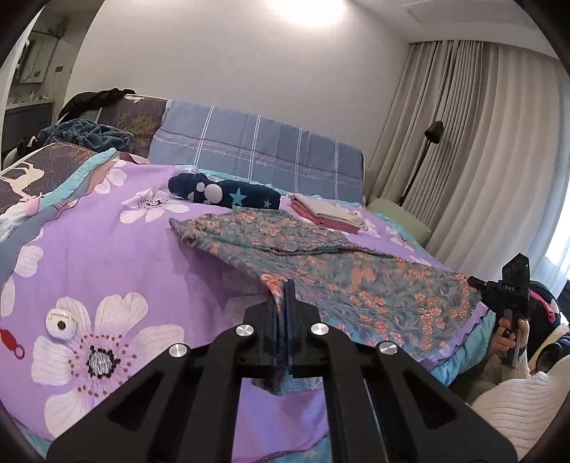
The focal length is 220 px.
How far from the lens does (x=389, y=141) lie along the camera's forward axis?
175.3 centimetres

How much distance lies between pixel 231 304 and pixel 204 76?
1543 millimetres

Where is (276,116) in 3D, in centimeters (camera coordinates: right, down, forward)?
(-4.9, -85.0, 145.7)

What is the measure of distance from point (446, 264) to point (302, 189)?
1135 millimetres

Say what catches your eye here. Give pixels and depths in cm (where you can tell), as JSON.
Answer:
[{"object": "bed", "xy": [106, 255], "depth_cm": 31.9}, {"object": "ceiling light", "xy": [306, 10]}, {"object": "floral garment", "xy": [320, 270]}]

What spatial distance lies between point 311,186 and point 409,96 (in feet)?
4.387

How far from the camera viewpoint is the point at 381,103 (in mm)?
1678

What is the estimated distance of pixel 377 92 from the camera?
1.615 m

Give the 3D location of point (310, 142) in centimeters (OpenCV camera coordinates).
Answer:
(19.1, -63.0, 145.4)

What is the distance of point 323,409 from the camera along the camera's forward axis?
0.216 m

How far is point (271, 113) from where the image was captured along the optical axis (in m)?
1.439

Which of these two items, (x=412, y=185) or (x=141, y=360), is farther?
(x=412, y=185)

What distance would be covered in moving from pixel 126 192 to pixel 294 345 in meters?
0.722

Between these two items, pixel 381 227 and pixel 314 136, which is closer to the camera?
pixel 381 227

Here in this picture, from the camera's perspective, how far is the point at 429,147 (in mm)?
1351

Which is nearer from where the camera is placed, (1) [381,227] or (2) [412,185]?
(1) [381,227]

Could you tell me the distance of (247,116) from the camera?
4.146 feet

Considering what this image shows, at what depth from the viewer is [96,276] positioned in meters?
0.269
